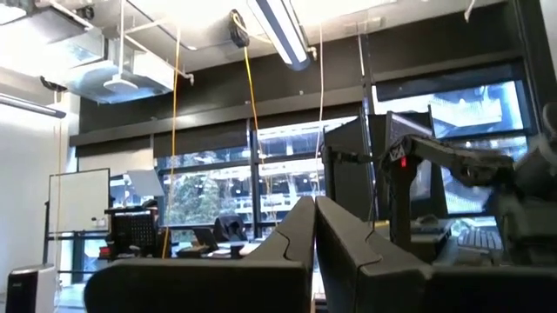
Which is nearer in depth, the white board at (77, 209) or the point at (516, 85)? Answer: point at (516, 85)
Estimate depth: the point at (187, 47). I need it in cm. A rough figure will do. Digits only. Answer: 348
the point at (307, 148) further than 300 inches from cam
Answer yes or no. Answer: no
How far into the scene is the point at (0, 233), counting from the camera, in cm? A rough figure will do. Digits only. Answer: 346
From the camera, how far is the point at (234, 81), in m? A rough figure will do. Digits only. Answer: 3.72
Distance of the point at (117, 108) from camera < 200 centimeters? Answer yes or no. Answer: no
